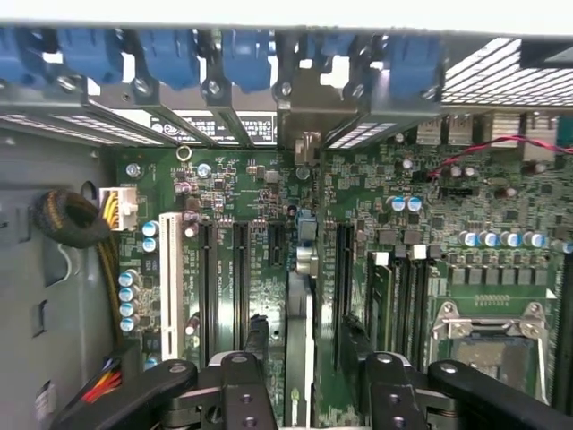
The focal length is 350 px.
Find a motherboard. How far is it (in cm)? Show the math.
Position in the image: (444, 262)
Edge pixels: (125, 293), (562, 267)
Size in the image = √((562 − 125)² + (293 − 267)²) = 438 px
Real size ≈ 26.8 cm
Distance from the camera = focal length × real size / size in the image = 350 × 26.8 / 438 = 21.4 cm
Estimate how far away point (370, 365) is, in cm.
10.2
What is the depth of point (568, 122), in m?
0.199
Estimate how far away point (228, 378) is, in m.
0.093
